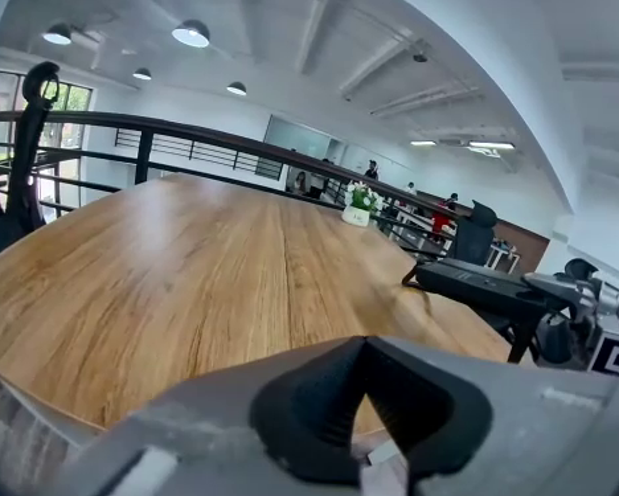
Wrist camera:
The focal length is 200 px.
Q1. What's the z-distance of the spot at pixel (442, 320) from the camera (meters)?
A1. 0.36

Q2. Would you say the spot at pixel (353, 105) lies more than 10 m from where the camera is? Write 1 for yes and 0 for no.
A2. 0

Q3. From the camera, how far is the spot at pixel (347, 151) (meters)?
A3. 5.36

Q4. Give the depth of the spot at pixel (179, 162) relative to the camera. Give it in meters.
A4. 5.11

